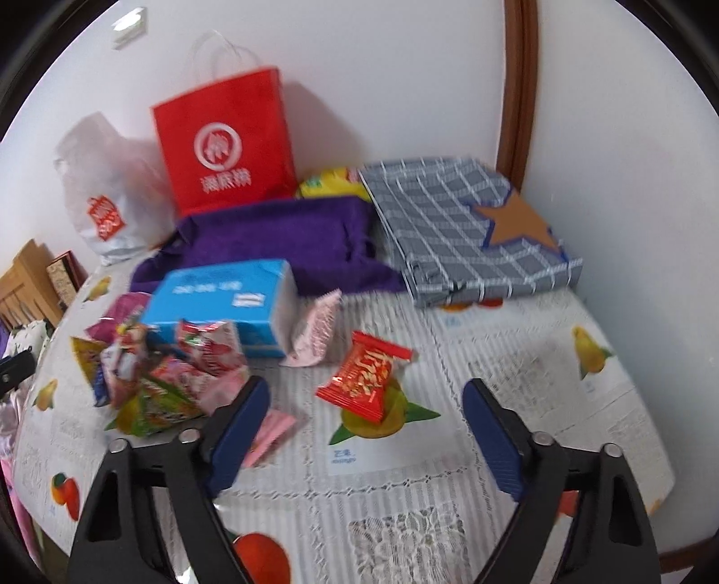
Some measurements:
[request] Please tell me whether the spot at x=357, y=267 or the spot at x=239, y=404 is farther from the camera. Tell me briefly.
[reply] The spot at x=357, y=267, I'd say.
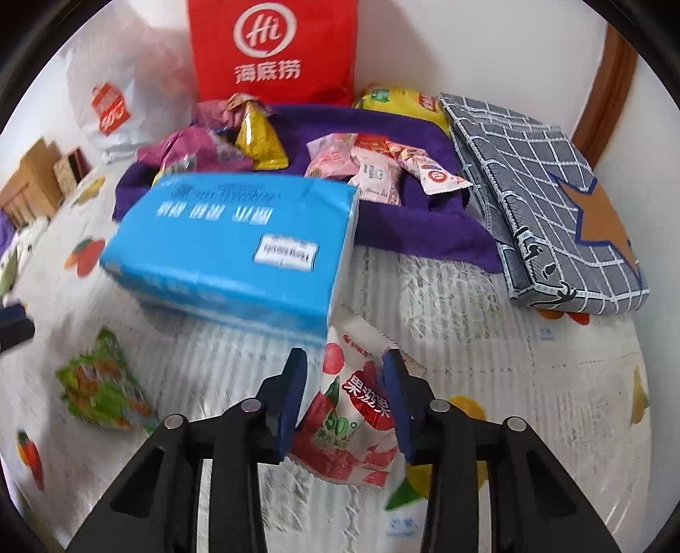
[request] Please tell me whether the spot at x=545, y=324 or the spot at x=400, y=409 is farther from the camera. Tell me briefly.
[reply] The spot at x=545, y=324, I'd say.
